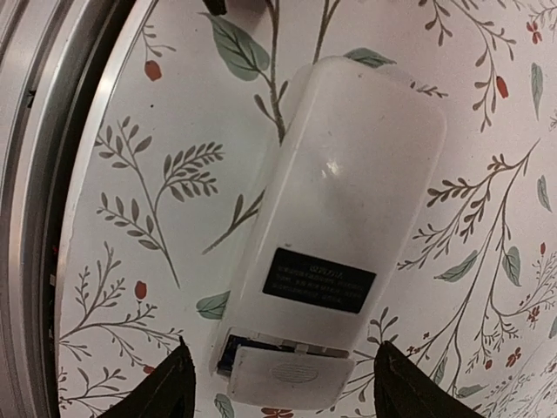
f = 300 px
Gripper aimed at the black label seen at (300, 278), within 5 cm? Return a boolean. true
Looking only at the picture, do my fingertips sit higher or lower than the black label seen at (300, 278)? lower
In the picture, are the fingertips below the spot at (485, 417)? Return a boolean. false
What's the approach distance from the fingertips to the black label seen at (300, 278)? 16 mm
